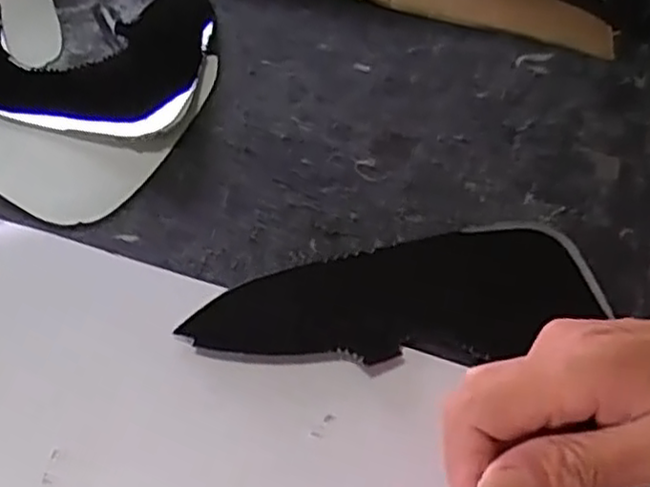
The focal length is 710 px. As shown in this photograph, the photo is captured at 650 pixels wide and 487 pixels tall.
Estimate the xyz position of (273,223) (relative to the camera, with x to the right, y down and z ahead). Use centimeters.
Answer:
(-2.6, -1.0, 35.6)

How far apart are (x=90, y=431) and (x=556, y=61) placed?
0.396m

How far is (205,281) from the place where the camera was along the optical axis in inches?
12.71

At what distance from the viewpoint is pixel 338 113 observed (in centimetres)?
43.3

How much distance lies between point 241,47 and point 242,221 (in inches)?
6.78

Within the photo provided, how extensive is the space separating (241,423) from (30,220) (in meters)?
0.155

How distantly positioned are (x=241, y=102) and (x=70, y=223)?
13.8 cm

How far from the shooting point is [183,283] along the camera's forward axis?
32.1cm

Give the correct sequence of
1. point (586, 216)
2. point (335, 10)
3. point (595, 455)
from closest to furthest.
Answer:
point (595, 455)
point (586, 216)
point (335, 10)

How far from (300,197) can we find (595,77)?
0.244m

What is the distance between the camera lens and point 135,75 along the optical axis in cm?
42.9

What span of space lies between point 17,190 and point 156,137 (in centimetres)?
7.6

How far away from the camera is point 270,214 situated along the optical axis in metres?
0.362

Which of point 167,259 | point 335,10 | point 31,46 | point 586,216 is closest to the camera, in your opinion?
point 167,259

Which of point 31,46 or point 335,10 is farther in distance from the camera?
point 335,10

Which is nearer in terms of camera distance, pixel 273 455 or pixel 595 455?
pixel 595 455

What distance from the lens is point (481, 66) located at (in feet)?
1.588

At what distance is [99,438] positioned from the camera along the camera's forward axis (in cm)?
26.2

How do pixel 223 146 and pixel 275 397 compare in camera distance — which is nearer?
pixel 275 397

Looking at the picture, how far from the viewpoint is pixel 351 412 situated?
0.916ft

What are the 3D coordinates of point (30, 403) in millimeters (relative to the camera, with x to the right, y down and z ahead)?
(-113, 61, 268)

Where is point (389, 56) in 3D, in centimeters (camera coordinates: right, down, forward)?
(4.4, -12.7, 48.8)

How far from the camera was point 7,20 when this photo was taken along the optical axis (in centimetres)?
48.3
